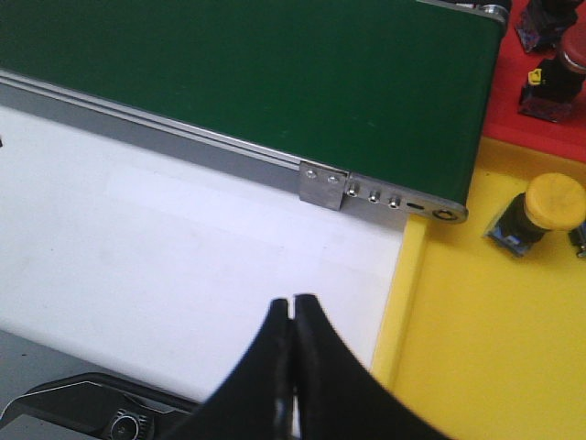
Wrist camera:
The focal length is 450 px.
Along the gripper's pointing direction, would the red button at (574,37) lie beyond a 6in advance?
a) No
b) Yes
b
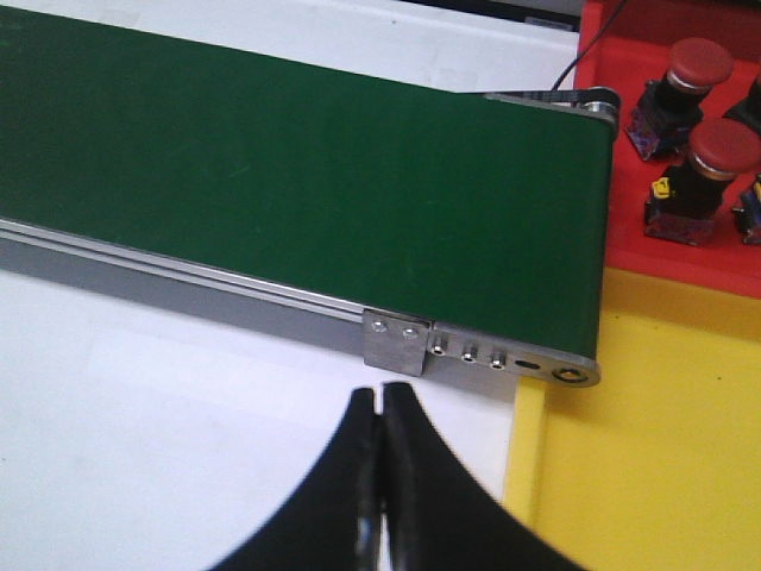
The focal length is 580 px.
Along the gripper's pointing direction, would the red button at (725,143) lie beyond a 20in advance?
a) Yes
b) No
b
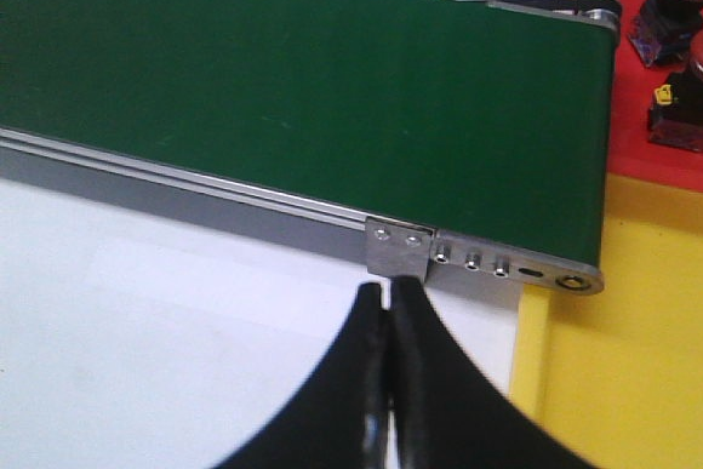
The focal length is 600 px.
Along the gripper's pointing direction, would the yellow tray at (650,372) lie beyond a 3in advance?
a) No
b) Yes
b
